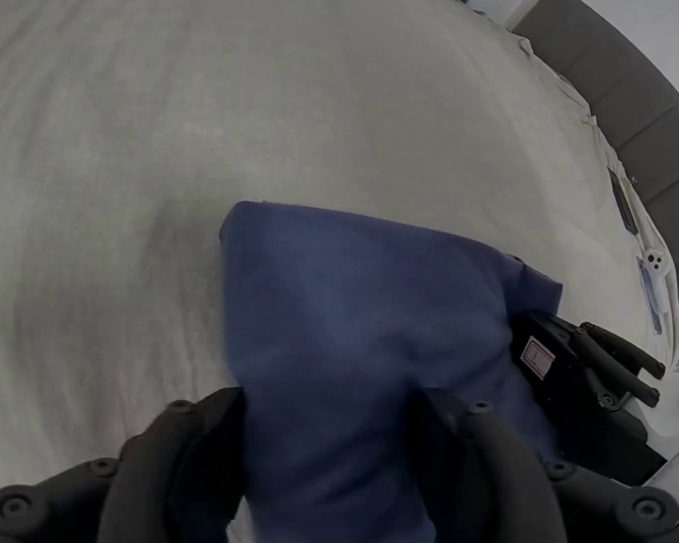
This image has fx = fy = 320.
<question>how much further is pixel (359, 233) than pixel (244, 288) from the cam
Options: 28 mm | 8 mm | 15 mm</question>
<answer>28 mm</answer>
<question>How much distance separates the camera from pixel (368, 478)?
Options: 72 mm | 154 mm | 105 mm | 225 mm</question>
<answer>105 mm</answer>
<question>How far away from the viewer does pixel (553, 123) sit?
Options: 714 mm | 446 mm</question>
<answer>446 mm</answer>
